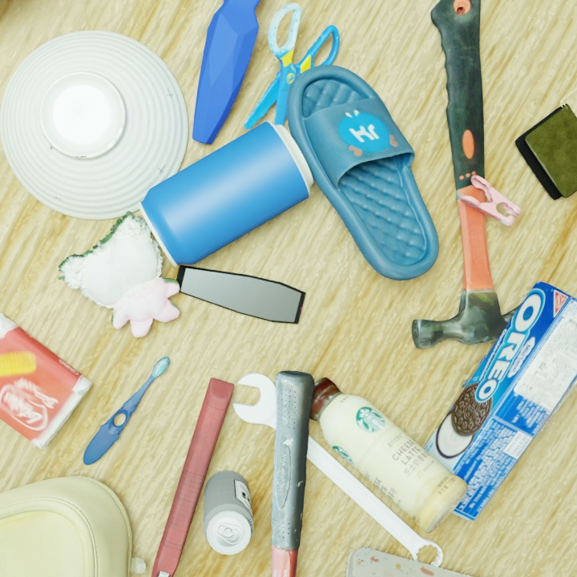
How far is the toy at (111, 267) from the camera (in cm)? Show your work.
Opposite edges: (111, 230), (177, 318)
Actual span across the view ~ 10.3 cm
Apparent span = sqrt((177 - 111)**2 + (318 - 230)**2) = 110 px
Focal length ~ 740 px
Depth = focal length * actual span / apparent span = 740 * 10.3 / 110 = 69.3 cm
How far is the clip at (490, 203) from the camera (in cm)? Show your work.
Opposite edges: (471, 181), (520, 213)
Actual span across the view ~ 5.4 cm
Apparent span = sqrt((520 - 471)**2 + (213 - 181)**2) = 59 px
Depth = focal length * actual span / apparent span = 740 * 5.4 / 59 = 67.7 cm
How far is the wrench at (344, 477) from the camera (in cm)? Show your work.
Opposite edges: (244, 375), (436, 566)
Actual span across the view ~ 26.7 cm
Apparent span = sqrt((436 - 244)**2 + (566 - 375)**2) = 271 px
Depth = focal length * actual span / apparent span = 740 * 26.7 / 271 = 72.9 cm
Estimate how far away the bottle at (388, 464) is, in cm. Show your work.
Opposite edges: (314, 389), (451, 512)
Actual span across the view ~ 16.8 cm
Apparent span = sqrt((451 - 314)**2 + (512 - 389)**2) = 184 px
Depth = focal length * actual span / apparent span = 740 * 16.8 / 184 = 67.6 cm
